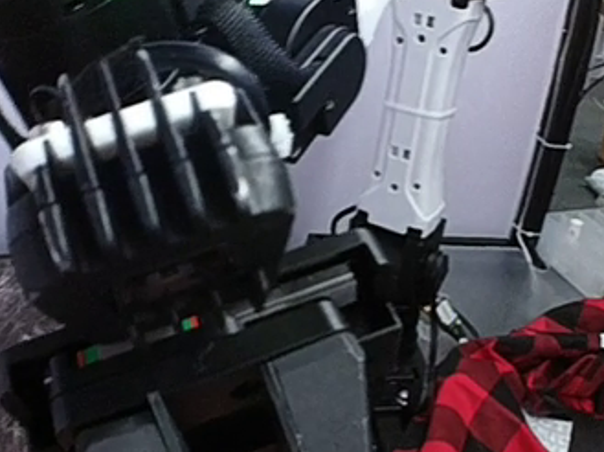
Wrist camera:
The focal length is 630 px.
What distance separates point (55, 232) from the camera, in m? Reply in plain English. About 0.07 m from the camera.
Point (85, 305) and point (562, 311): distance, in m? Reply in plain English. Looks like 0.59 m.
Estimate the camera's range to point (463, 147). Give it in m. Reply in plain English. 0.76 m from the camera.
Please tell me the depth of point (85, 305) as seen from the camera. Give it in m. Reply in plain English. 0.08 m, roughly.
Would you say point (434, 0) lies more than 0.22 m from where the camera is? Yes.
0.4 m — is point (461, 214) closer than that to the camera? No.
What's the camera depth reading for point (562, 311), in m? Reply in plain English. Around 0.59 m.
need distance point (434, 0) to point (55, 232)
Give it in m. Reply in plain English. I get 0.41 m.
